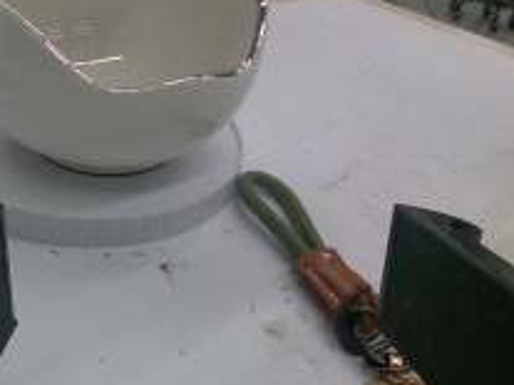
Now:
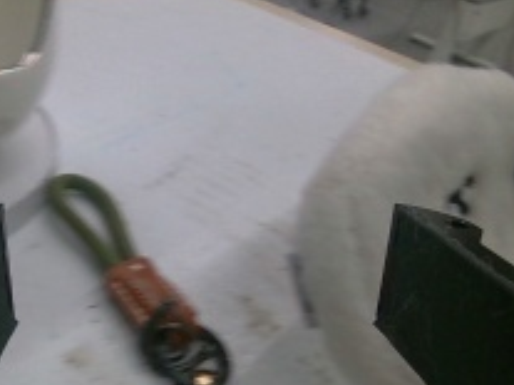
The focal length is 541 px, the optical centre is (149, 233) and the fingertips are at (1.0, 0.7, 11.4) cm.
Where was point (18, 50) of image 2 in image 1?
[237, 58]
